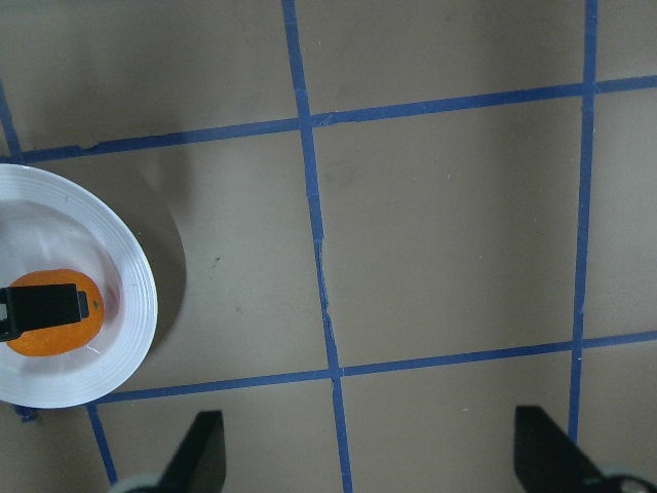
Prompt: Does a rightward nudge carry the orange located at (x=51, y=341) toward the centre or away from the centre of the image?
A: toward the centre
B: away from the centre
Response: A

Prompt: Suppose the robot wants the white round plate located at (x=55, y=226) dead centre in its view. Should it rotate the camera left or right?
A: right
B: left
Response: B

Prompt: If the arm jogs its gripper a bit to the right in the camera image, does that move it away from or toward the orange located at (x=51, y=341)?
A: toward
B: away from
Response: B

